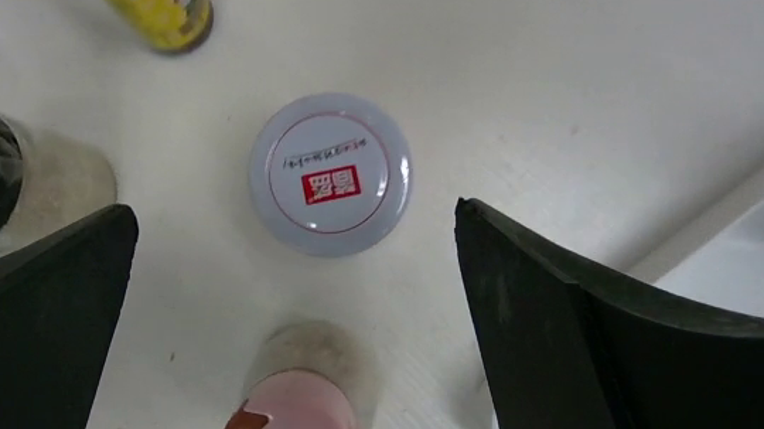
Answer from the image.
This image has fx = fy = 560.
1. Is the silver-lidded jar less than 0.1 m from the gripper's fingertips? True or false?
True.
